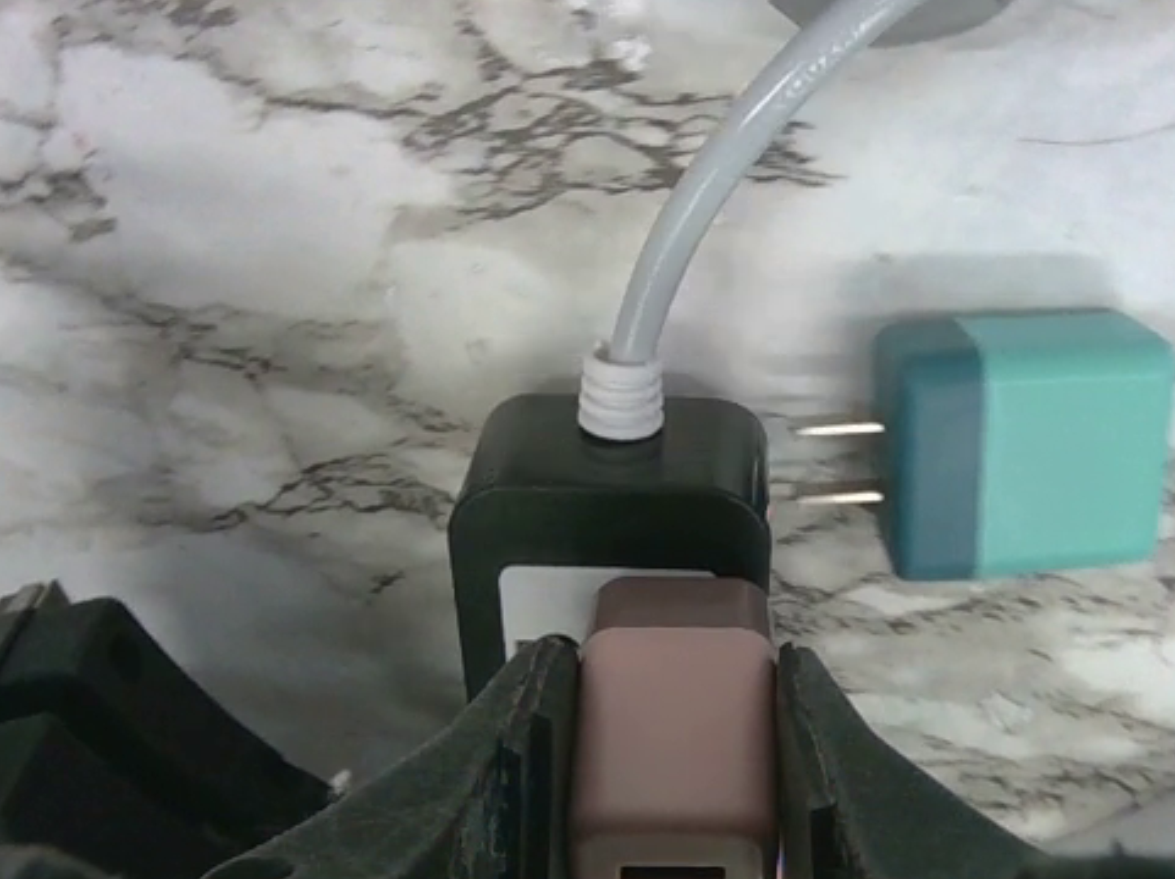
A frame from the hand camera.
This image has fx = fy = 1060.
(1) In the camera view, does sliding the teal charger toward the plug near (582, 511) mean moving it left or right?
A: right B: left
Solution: B
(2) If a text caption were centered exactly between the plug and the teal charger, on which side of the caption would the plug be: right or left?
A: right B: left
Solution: B
